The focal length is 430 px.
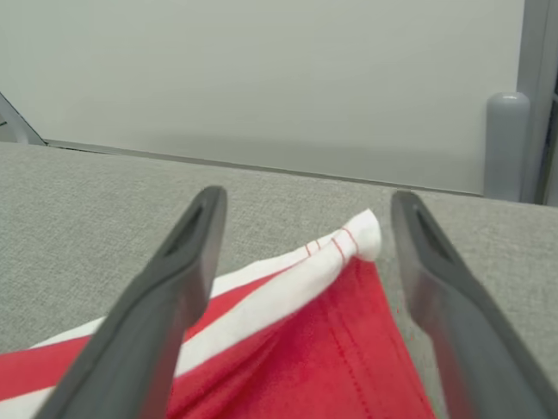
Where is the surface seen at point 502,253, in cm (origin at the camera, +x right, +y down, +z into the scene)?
(9.6, 1.9, 17.6)

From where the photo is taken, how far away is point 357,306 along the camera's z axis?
0.553ft

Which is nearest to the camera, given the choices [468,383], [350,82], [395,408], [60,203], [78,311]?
[468,383]

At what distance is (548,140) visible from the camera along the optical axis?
42.2 centimetres

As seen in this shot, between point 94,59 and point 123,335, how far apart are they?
27.18 inches

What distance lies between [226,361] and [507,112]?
15.29 inches

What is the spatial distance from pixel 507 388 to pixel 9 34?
0.871 meters

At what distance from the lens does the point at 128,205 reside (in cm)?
27.0

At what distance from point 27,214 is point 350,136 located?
370 millimetres

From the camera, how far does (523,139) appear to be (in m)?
0.423

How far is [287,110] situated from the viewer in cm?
55.6

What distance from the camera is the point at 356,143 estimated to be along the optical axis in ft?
1.787

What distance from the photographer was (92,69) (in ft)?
2.243

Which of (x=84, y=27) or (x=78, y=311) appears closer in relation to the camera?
(x=78, y=311)

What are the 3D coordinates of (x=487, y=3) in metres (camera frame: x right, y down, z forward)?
(0.182, -0.180, 0.343)

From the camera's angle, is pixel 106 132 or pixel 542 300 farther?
pixel 106 132

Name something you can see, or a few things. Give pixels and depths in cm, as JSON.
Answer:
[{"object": "pale panel wall", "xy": [279, 1], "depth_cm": 43.3}]

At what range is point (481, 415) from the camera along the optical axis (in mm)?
62
